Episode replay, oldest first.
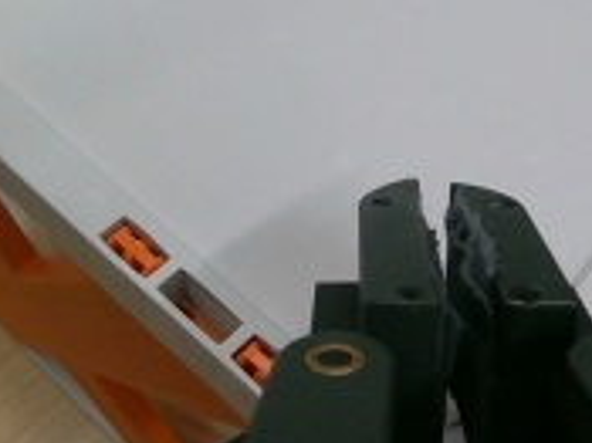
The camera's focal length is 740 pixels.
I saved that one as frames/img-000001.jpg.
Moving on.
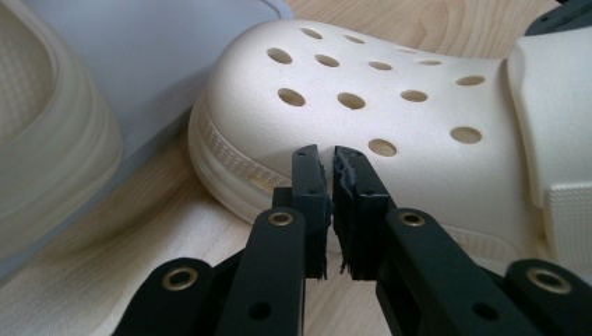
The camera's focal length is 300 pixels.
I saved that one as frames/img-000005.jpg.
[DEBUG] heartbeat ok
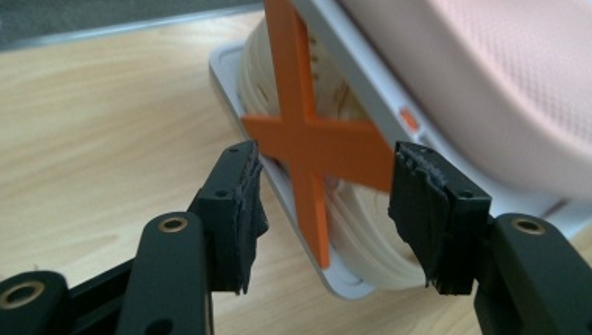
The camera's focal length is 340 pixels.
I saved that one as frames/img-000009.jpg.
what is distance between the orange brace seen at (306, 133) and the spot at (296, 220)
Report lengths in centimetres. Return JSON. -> {"answer_cm": 9.1}
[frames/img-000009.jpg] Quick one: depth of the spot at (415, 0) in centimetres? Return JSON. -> {"answer_cm": 11.7}
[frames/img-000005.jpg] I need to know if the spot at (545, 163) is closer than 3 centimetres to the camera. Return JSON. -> {"answer": false}
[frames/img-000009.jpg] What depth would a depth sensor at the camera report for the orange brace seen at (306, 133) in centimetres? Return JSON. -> {"answer_cm": 19.4}
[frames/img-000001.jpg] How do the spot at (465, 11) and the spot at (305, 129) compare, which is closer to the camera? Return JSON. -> {"answer": "spot at (305, 129)"}
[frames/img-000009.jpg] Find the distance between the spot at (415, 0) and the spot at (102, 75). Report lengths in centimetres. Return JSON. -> {"answer_cm": 28.3}
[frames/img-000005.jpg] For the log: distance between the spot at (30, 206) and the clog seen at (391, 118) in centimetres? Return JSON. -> {"answer_cm": 11.6}
